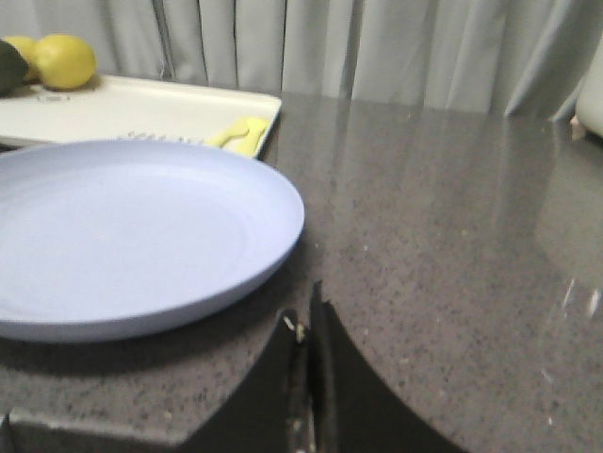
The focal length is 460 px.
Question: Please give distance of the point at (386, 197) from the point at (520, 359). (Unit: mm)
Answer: Approx. 191 millimeters.

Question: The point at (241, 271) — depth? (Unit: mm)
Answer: Approx. 270 millimeters.

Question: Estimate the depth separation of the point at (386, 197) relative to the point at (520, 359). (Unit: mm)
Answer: Approx. 166 millimeters.

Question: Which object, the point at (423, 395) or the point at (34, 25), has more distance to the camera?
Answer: The point at (34, 25).

